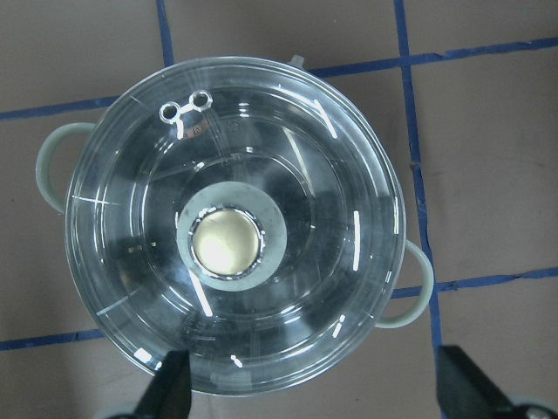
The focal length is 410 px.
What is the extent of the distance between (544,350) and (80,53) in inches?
22.80

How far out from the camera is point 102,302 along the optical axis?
0.980 feet

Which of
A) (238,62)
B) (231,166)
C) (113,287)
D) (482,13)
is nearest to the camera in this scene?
(238,62)

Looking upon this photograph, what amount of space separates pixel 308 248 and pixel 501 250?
0.22m

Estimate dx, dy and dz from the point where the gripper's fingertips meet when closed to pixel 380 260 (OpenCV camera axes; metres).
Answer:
(0.062, -0.020, 0.139)

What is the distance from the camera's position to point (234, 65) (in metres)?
0.29

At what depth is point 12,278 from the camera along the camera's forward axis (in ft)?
1.41

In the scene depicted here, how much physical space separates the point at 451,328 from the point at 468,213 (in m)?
0.12

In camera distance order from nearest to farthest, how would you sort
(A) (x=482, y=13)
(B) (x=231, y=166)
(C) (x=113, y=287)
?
(C) (x=113, y=287) → (B) (x=231, y=166) → (A) (x=482, y=13)

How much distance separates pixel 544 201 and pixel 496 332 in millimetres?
147

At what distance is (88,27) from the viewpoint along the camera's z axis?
414 mm

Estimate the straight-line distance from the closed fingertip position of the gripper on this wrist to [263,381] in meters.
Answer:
0.16

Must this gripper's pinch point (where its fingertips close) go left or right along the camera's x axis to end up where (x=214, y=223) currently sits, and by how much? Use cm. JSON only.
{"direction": "left", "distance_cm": 5.0}

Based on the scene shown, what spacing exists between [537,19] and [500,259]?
9.86 inches

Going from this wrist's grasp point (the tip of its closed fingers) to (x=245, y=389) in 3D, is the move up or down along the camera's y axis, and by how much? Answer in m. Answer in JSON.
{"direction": "down", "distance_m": 0.074}

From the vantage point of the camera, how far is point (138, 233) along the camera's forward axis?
0.34m

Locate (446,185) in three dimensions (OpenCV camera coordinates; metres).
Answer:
(0.173, -0.025, 0.423)

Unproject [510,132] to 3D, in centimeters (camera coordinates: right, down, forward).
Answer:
(23.8, -8.0, 42.0)

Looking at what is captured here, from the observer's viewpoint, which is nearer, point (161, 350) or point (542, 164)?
point (161, 350)

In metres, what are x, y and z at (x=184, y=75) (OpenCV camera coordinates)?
(-0.068, -0.094, 0.286)

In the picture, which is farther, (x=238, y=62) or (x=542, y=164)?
(x=542, y=164)

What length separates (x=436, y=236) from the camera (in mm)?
426

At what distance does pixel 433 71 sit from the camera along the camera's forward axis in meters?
0.42

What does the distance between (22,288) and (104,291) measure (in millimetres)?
194

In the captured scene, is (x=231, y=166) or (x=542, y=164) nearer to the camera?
(x=231, y=166)

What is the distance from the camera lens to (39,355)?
433 millimetres

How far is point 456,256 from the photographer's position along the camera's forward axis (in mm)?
427
